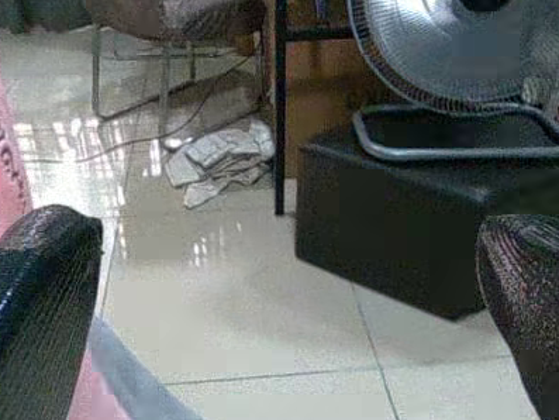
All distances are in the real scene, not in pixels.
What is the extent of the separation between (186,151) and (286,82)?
1.003 ft

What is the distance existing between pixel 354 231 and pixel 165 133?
2.172 ft

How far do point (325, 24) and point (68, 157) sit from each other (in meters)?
0.72

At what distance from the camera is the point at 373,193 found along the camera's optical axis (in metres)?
0.91

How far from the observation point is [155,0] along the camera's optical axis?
1.19 m

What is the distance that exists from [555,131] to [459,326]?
346 millimetres

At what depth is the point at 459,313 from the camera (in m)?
0.95

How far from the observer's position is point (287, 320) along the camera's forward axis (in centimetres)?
96.8

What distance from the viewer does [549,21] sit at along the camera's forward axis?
819 millimetres

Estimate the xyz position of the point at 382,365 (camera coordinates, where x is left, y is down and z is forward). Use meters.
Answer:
(-0.156, 0.238, 0.905)

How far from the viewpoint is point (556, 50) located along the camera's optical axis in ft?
2.74

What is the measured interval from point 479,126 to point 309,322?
0.42m

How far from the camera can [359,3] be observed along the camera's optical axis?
2.828ft

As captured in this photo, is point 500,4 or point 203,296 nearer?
point 500,4

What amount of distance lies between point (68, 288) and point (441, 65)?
2.772ft

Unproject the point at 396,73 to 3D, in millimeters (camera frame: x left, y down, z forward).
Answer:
(-178, -209, 882)

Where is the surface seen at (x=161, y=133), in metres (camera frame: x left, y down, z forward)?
(0.299, -0.195, 1.432)

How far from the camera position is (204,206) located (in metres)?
1.21

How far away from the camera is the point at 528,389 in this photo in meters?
0.10
